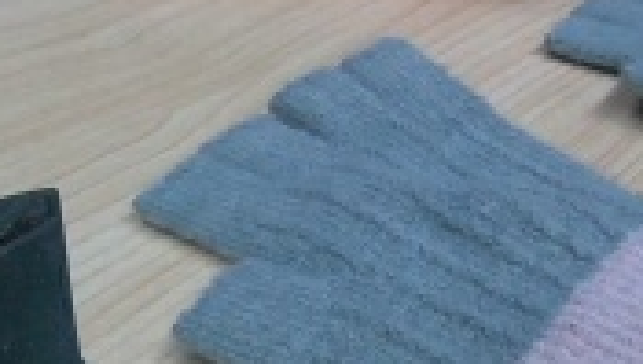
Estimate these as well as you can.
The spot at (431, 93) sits 9 inches from the camera.
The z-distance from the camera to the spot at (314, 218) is 7 inches.
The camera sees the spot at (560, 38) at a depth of 10 inches.
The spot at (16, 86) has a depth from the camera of 10 inches.
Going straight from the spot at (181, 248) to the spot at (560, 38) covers 6 inches.
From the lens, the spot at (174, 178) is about 8 inches away.
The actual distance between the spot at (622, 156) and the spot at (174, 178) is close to 5 inches.
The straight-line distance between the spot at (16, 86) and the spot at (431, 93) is 5 inches.
